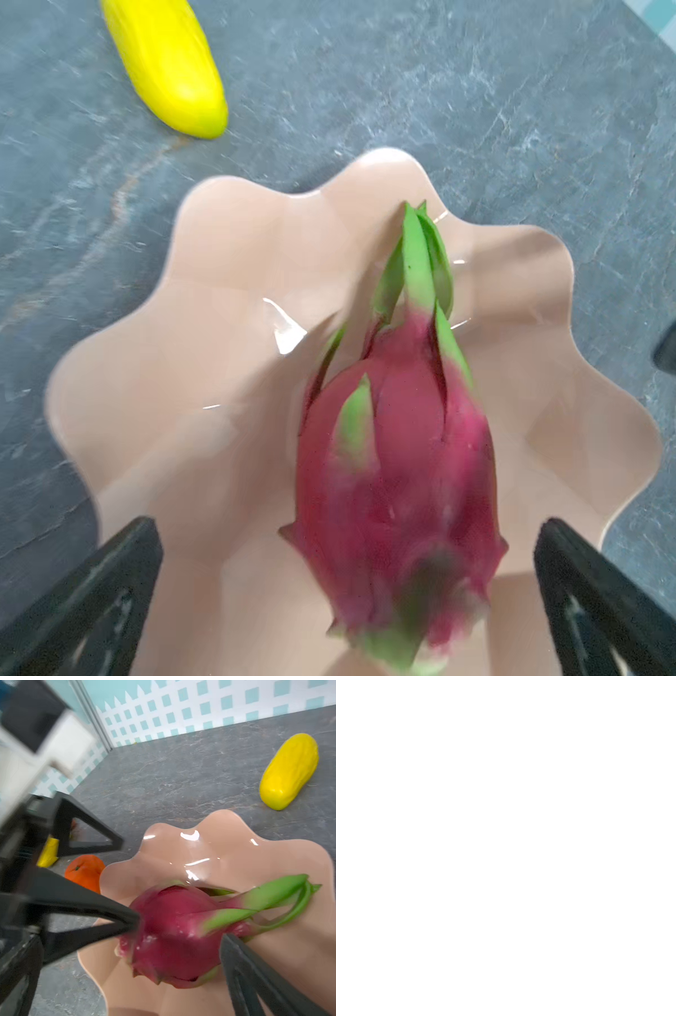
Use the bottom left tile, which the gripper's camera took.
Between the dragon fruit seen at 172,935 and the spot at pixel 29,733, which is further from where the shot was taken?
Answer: the dragon fruit seen at 172,935
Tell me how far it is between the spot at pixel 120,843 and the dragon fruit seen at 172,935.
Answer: 108 millimetres
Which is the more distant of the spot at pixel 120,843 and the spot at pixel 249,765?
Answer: the spot at pixel 249,765
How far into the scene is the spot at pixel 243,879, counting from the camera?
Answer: 256 millimetres
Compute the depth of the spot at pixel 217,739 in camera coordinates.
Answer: 517 millimetres
